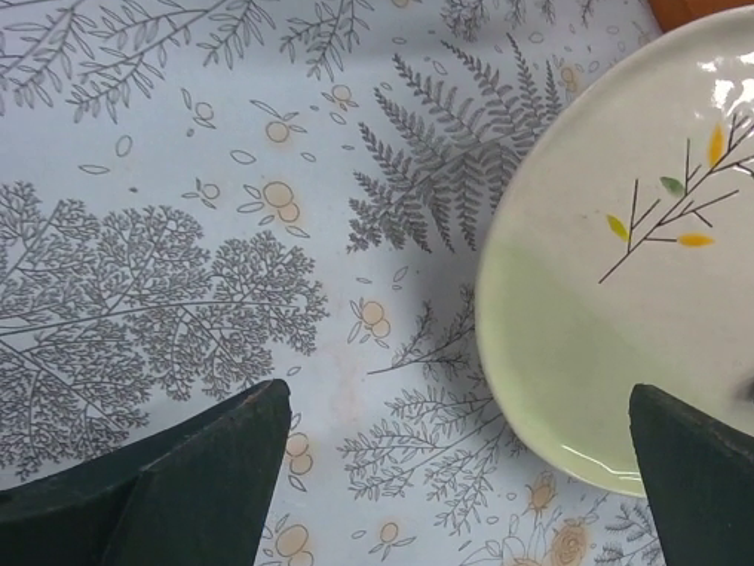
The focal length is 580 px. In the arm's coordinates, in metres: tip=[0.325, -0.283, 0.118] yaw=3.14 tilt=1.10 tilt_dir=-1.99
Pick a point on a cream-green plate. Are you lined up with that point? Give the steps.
Cream-green plate: at (733, 199)
Where the gripper would land if lowered vertically: (303, 388)
Offset right in the image ≈ 0.121 m
Offset up in the image ≈ 0.072 m
Image right, in the arm's axes = (cos(yaw), sin(yaw)) = (cos(3.14), sin(3.14)) = (-1.000, 0.002)
Image up, in the arm's axes = (-sin(yaw), cos(yaw)) = (-0.002, -1.000)
Move = offset right × image right + offset up × image up = 0.121 × (-1.000, 0.002) + 0.072 × (-0.002, -1.000) = (-0.121, -0.072) m
New position = tip + move = (0.325, -0.283) + (-0.121, -0.072) = (0.204, -0.355) m
Length of the move = √((-0.121)² + (-0.072)²) = 0.141 m
Lined up (within 0.02 m)? 0.141 ≥ 0.02, so no
